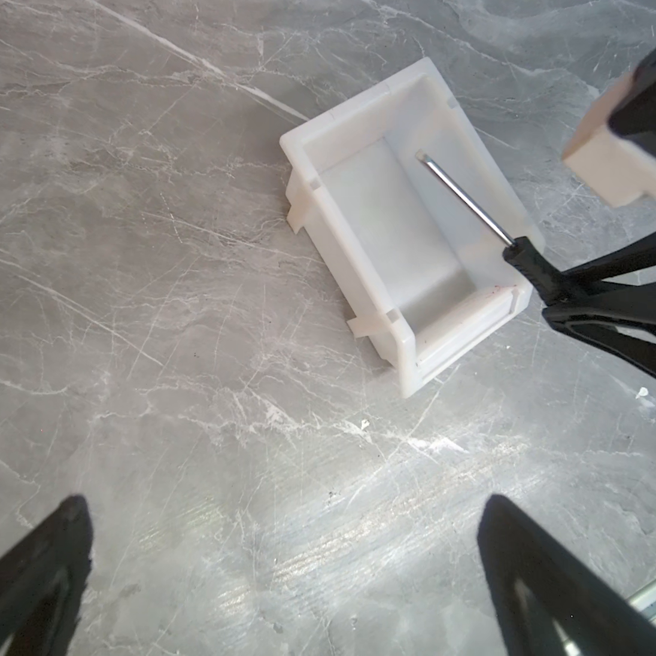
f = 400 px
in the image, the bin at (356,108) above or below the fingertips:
Above.
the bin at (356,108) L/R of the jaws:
Right.
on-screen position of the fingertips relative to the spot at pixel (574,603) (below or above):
Above.
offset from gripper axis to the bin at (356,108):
4.0 centimetres to the right and 6.9 centimetres up.
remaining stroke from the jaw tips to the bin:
21.8 centimetres.
